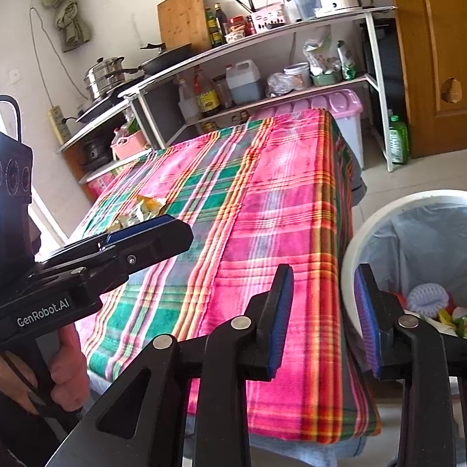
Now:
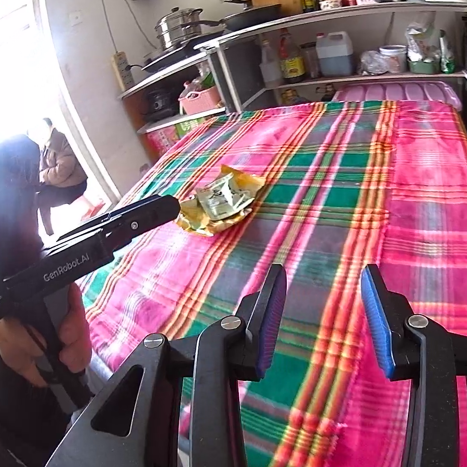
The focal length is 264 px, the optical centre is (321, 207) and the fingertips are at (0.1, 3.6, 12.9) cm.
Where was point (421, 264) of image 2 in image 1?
[257, 234]
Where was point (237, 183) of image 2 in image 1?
[147, 207]
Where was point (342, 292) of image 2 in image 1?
[203, 263]
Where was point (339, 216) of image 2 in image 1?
[209, 214]
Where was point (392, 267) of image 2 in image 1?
[236, 240]
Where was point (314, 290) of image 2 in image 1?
[186, 265]
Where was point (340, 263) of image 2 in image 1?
[205, 244]
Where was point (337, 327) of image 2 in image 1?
[197, 284]
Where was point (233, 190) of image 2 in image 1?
[144, 212]
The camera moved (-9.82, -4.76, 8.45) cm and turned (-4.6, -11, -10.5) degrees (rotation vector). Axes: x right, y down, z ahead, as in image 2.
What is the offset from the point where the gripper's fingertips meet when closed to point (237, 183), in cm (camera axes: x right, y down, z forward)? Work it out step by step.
Match in image 1: (147, 207)
Lens distortion: too large to triangulate
Estimated depth ≈ 33.4 cm
Right of the camera ≈ -11.0 cm
Down from the camera ≈ -3.1 cm
Offset = (right, down, depth) − fingertips = (-11.0, -3.1, 33.4) − (0.1, 3.6, 12.9) = (-11.1, -6.7, 20.5) cm
Between the fingers? no
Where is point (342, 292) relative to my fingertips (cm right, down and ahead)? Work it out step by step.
Match in image 1: (203, 263)
Lens distortion: too large to triangulate
Estimated depth ≈ 19.7 cm
Right of the camera ≈ 1.6 cm
Down from the camera ≈ 6.6 cm
Offset = (right, down, depth) − fingertips = (1.6, 6.6, 19.7) − (0.1, 3.6, 12.9) = (1.5, 3.0, 6.8) cm
Between the fingers? no
